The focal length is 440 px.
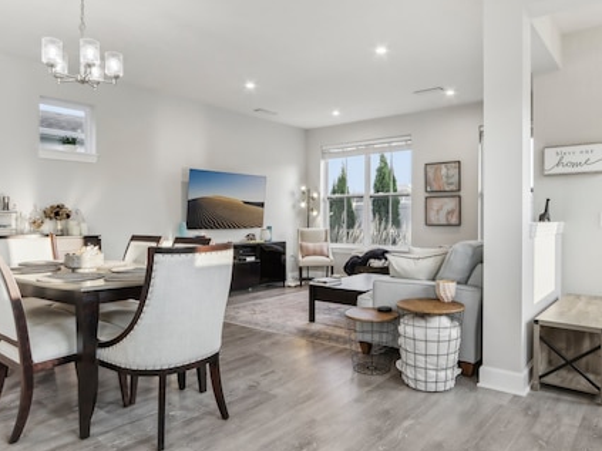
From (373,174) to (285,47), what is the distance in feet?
11.8

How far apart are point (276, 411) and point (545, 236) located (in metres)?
2.26

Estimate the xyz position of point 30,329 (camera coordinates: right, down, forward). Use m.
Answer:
(-1.37, 0.53, 2.37)

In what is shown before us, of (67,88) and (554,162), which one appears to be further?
(67,88)

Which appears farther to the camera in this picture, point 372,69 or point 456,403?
point 372,69

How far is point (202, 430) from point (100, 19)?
3269 millimetres

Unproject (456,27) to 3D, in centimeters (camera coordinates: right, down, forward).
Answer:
(135, -171, 372)

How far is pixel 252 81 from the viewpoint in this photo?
5.36 metres

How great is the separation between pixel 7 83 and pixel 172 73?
160 centimetres

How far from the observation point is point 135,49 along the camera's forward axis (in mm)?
4352

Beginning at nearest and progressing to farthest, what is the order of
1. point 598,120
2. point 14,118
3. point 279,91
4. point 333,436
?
point 333,436, point 598,120, point 14,118, point 279,91

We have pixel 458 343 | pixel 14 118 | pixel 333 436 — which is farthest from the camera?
pixel 14 118

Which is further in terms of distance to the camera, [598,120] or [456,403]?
[598,120]

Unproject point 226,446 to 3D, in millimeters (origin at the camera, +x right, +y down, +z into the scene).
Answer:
(-351, 1062, 2186)

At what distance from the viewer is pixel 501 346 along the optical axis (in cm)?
275

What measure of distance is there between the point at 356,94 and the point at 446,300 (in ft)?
12.1

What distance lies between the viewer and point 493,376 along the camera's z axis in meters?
2.78

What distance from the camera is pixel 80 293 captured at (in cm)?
220

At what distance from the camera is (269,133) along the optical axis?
24.5ft

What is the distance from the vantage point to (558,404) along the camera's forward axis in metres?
2.53

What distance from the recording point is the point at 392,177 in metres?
7.28

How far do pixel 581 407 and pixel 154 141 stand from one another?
532cm

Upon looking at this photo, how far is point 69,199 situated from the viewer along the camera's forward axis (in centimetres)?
508
